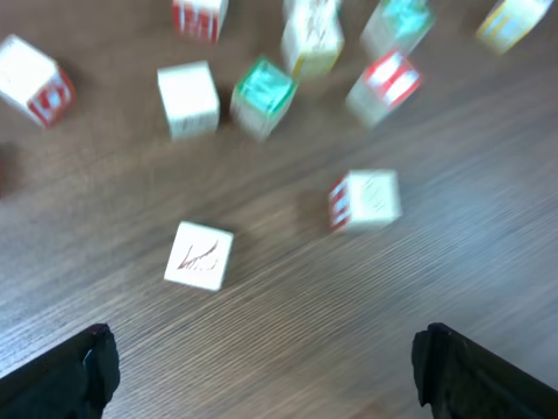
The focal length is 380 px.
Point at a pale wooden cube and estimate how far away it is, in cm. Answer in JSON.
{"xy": [190, 94], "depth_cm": 22.4}
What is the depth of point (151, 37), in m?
0.261
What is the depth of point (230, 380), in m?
0.218
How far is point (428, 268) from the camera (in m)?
0.251
